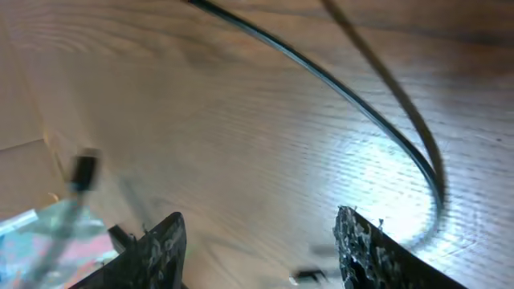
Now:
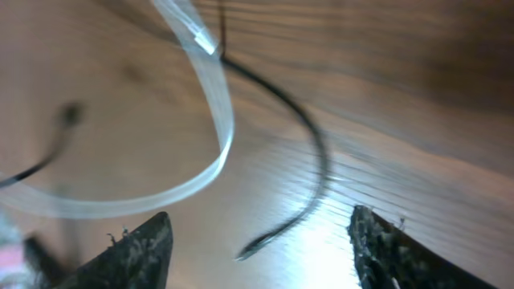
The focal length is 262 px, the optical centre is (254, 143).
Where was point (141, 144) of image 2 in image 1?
[204, 120]
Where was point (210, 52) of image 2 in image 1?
out of view
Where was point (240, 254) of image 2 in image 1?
hidden
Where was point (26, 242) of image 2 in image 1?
[109, 230]
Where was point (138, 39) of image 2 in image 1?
out of view
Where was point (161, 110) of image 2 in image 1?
[222, 72]
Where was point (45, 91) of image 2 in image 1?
[89, 83]
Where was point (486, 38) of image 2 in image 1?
out of view
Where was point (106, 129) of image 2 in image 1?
[160, 110]
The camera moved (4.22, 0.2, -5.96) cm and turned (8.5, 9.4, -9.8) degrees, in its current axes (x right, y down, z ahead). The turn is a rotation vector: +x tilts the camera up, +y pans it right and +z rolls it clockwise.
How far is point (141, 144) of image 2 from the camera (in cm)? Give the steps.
Match in image 1: (204, 120)
Lens distortion: small
With the camera's turn undone = (204, 120) rotated by (-8.5, -9.4, 9.8) degrees = (160, 146)
Parallax in x = 160 - 141 = 19 px
Pixels from centre = 160 - 254 = -94 px
Depth = (focal length * move right - pixels from centre * move ahead) / parallax = (262 * 4.22 - (-94) * (-5.96)) / 19 = (1105.64 - 560.24) / 19 = 545.4 / 19 = 28.7 cm
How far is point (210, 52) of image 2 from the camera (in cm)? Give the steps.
Match in image 1: out of view, so can't triangulate
Depth ~ 21.4 cm
